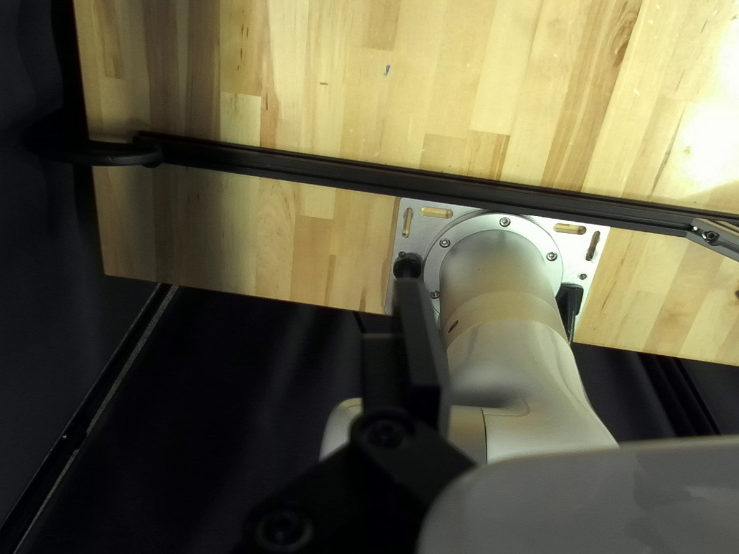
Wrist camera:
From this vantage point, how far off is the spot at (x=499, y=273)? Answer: approx. 50.3 centimetres
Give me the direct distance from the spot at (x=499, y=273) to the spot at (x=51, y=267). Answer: approx. 47.1 centimetres
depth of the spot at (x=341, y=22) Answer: approx. 53.0 centimetres
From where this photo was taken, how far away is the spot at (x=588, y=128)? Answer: approx. 55.8 centimetres
